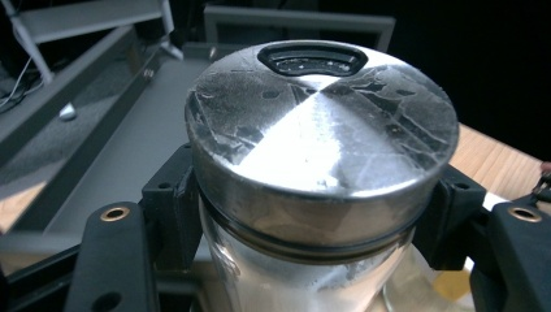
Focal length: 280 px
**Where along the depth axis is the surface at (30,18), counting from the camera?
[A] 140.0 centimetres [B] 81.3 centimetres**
[A] 140.0 centimetres

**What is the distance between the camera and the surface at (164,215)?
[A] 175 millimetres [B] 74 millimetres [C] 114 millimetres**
[B] 74 millimetres

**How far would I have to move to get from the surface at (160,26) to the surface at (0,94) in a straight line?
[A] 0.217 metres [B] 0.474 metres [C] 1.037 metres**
[C] 1.037 metres

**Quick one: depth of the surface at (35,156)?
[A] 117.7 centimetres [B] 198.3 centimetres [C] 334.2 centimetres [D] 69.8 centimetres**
[A] 117.7 centimetres

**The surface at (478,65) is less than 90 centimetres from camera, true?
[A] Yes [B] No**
[A] Yes

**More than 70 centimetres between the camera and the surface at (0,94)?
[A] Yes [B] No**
[A] Yes

